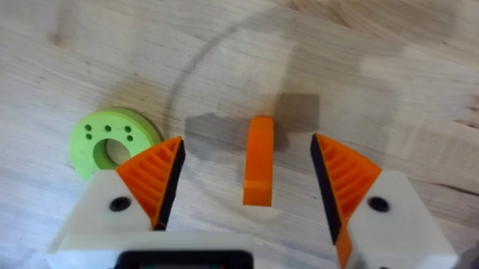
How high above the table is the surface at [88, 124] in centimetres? 2.0 centimetres
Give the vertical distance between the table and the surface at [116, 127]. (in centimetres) 1.9 centimetres
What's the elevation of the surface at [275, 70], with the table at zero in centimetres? 0.0 centimetres
